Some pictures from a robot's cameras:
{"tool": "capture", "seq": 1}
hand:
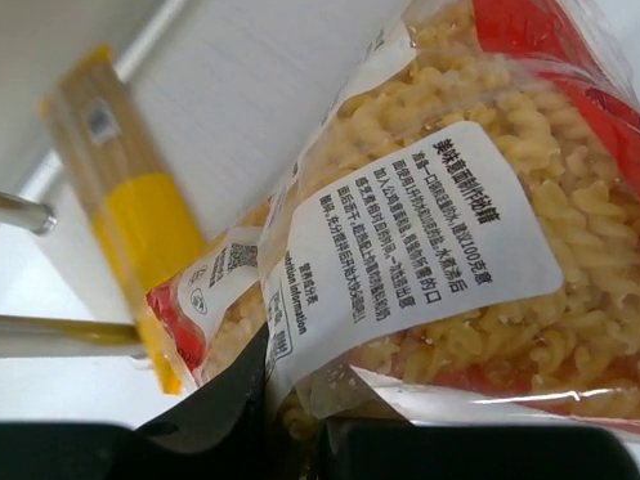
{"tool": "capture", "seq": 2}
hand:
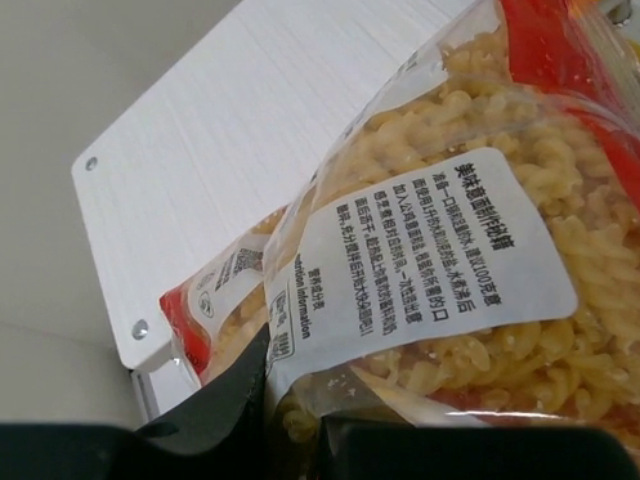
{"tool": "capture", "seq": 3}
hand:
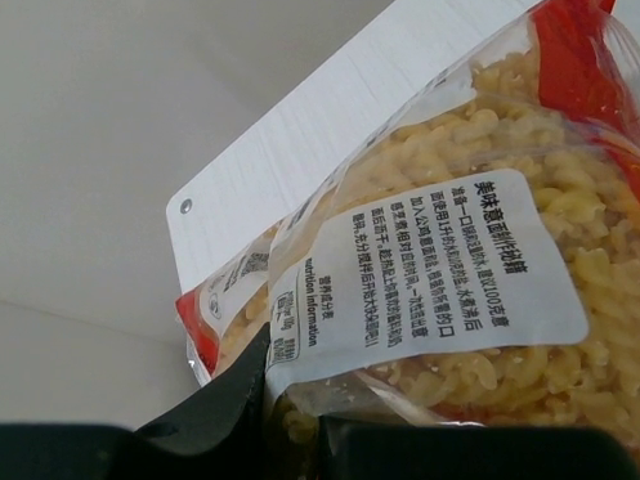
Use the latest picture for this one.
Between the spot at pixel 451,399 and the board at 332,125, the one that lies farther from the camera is the board at 332,125.
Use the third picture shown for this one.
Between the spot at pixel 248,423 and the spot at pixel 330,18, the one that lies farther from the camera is the spot at pixel 330,18.
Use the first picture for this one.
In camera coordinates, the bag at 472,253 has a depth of 0.09 m.
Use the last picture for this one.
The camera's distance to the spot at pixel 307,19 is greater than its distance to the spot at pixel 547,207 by 0.34 m.
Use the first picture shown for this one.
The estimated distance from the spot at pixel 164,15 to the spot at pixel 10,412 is 0.42 m.
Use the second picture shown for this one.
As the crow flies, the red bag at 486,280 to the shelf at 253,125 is 0.25 m.
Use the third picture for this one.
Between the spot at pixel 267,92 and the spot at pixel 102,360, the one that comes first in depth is the spot at pixel 267,92.
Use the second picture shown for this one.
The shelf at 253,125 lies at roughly 0.31 m from the camera.
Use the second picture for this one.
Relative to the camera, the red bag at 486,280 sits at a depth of 0.09 m.
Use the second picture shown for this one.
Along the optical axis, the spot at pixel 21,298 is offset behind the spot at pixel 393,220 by 0.55 m.
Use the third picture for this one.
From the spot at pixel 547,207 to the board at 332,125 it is 0.24 m.
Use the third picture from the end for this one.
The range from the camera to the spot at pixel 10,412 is 0.51 m.
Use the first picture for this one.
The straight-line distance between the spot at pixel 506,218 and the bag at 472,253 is 0.01 m.
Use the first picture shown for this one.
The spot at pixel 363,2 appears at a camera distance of 0.38 m.
